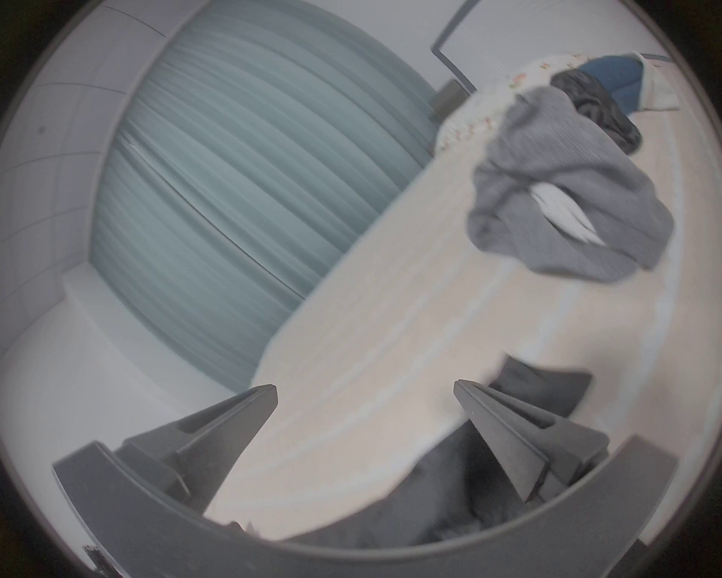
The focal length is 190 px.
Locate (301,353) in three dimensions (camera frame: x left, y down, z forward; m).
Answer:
(0.170, 0.183, 0.535)

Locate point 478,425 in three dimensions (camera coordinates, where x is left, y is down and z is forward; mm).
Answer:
(-50, 58, 65)

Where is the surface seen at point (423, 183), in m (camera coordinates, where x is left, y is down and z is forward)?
(-0.241, -0.401, 0.666)

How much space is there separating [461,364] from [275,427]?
1.343 ft

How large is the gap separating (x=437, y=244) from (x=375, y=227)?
0.56 metres

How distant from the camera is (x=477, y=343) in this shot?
0.16m

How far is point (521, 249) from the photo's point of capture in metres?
0.15

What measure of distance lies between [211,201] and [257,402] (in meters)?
1.54

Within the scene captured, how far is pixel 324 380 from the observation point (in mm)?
333

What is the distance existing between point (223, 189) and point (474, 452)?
1574 mm

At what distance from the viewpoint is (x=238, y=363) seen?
1.68 metres

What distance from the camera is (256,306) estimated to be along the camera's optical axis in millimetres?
1409

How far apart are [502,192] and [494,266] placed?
0.09 m

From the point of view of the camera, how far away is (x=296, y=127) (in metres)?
0.94

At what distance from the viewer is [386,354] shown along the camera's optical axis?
9.89 inches

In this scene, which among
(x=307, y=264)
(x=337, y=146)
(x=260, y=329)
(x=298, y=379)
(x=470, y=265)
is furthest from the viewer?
(x=260, y=329)

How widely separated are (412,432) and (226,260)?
1532 millimetres

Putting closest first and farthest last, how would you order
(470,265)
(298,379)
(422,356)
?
(422,356) → (470,265) → (298,379)

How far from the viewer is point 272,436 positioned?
0.33 m

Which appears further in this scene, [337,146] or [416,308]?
[337,146]

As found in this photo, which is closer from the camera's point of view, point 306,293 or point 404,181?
point 404,181

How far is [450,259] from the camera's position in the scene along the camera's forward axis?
10.54 inches

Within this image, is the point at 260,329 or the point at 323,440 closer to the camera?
the point at 323,440
